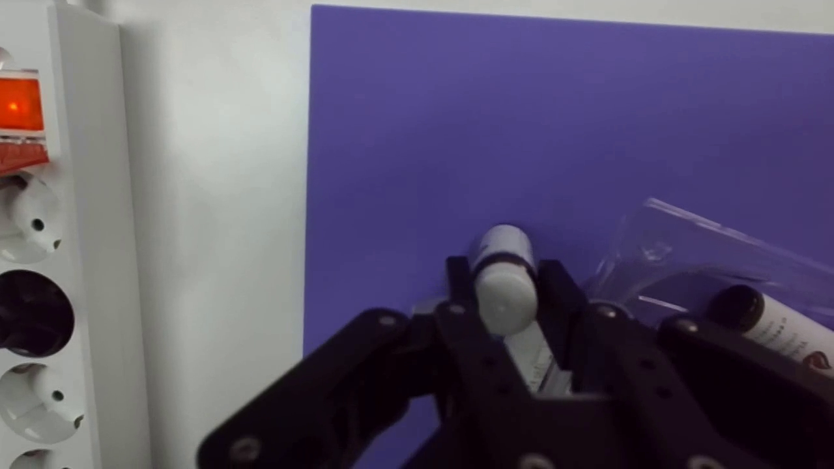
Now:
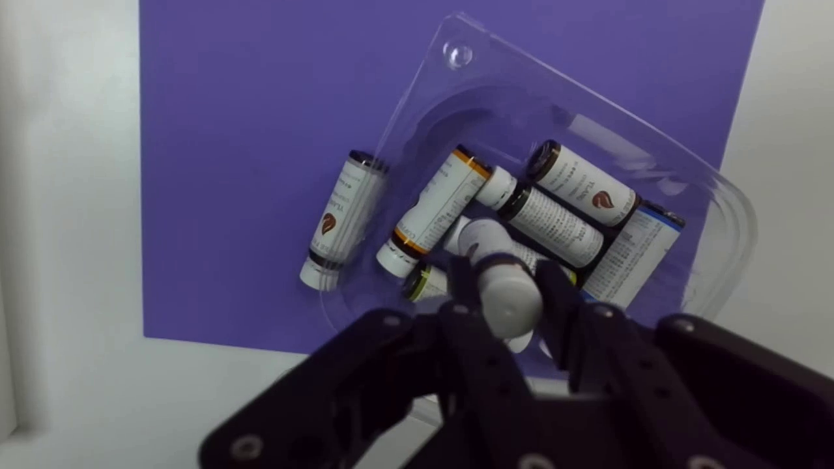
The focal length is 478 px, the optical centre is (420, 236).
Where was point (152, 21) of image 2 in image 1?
[318, 179]
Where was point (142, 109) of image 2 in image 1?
[305, 269]
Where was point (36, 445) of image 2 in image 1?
out of view
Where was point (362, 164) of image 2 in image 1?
hidden
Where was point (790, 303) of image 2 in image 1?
out of view
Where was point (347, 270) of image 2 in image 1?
hidden
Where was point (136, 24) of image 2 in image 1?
[301, 183]
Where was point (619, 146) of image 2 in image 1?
out of view
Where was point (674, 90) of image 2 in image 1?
out of view
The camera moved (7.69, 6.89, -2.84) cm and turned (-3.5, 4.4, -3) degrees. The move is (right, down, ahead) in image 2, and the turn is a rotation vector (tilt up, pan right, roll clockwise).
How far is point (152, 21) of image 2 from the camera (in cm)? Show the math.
Match in image 1: (318, 179)
Lens distortion: small
Corrected for the turn = (318, 179) rotated by (3.5, -4.4, 3) degrees = (282, 141)
Shift in x = 282 - 152 = 130 px
Pixels from centre = 282 - 420 = -138 px
Depth = (focal length × move right - pixels from centre × move ahead) / shift = (478 × 7.69 - (-138) × (-2.84)) / 130 = (3675.82 - 391.92) / 130 = 3283.9 / 130 = 25.3 cm
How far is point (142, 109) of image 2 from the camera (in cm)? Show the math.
Match in image 1: (305, 269)
Lens distortion: small
Corrected for the turn = (305, 269) rotated by (3.5, -4.4, 3) degrees = (265, 233)
Shift in y = 233 - 109 = 124 px
Pixels from centre = 233 - 236 = -3 px
Depth = (focal length × move down - pixels from centre × move ahead) / shift = (478 × 6.89 - (-3) × (-2.84)) / 124 = (3293.42 - 8.52) / 124 = 3284.9 / 124 = 26.5 cm
